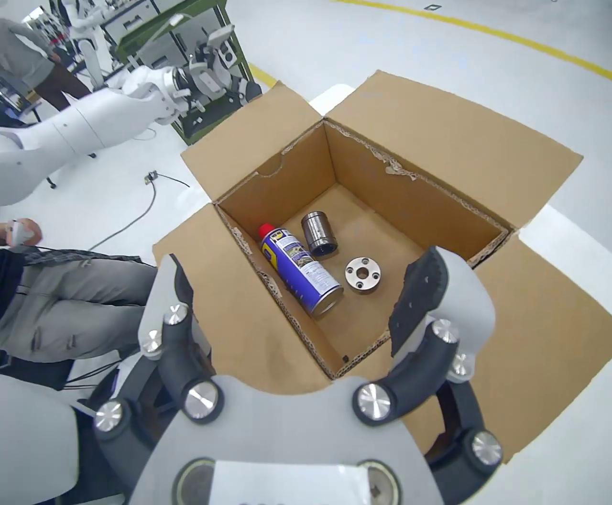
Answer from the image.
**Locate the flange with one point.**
(x=362, y=275)

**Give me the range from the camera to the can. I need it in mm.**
368 millimetres

